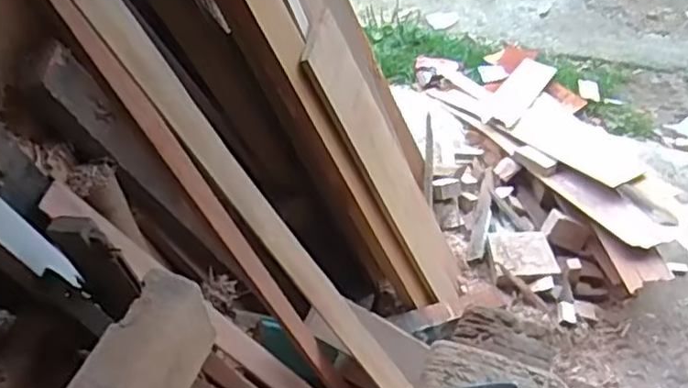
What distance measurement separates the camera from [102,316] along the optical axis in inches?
32.11

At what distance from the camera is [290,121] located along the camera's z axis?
112.2 cm

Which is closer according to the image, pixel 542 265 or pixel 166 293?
pixel 166 293

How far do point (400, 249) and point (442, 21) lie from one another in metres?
1.331

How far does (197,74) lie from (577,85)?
1395mm

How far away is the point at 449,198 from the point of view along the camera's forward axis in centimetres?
162.8

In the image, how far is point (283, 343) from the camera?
1125mm

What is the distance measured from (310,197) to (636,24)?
5.067 ft

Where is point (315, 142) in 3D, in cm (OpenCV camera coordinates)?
(-4.5, -8.2, 111.3)

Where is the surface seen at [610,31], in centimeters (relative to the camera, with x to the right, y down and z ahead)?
(88.8, -53.9, 227.9)

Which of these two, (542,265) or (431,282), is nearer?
(431,282)

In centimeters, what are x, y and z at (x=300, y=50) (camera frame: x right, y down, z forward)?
(-6.5, -21.6, 104.9)

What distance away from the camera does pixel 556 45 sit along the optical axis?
2.293m

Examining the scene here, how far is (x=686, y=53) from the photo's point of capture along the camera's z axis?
84.72 inches

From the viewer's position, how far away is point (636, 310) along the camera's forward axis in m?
1.488

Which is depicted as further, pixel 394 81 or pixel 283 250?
pixel 394 81

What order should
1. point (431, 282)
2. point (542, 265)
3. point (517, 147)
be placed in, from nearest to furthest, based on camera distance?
point (431, 282) → point (542, 265) → point (517, 147)

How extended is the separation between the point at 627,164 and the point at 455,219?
0.449 m

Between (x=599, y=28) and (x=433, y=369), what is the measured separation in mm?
1917

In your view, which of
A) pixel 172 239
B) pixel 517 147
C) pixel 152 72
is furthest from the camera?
pixel 517 147

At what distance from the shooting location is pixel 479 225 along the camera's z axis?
161.5 centimetres

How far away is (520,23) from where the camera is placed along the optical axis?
2367mm

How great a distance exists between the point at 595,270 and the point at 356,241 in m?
0.584
